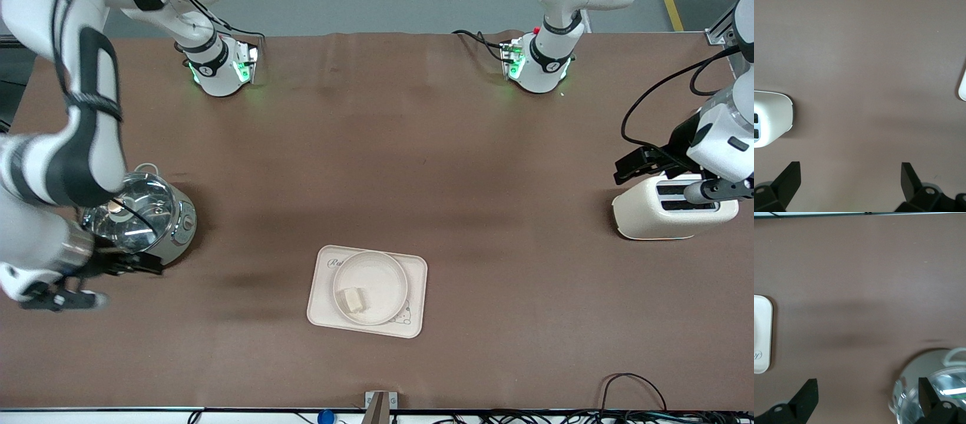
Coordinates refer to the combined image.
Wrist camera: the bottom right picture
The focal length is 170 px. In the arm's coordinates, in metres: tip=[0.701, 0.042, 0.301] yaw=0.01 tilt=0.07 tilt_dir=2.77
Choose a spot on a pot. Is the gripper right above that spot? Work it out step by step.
Pot: pixel (962, 393)
Spot straight below the gripper: (881, 330)
Gap right in the picture ≈ 0.198 m
Gap up in the picture ≈ -0.147 m
Picture right, in the arm's axes = (cos(yaw), sin(yaw)) = (cos(0.01), sin(0.01)) = (1.000, 0.010)
Picture up, in the arm's axes = (-sin(yaw), cos(yaw)) = (-0.010, 1.000)
Move = gap right · picture right + gap up · picture up = 0.198 · (1.000, 0.010) + (-0.147) · (-0.010, 1.000) = (0.199, -0.145) m
Target = tip + move = (0.701, 0.042) + (0.199, -0.145) = (0.900, -0.103) m
Distance to move = √(0.199² + (-0.145)²) = 0.246 m
Lined up (within 0.02 m)? 0.246 ≥ 0.02, so no
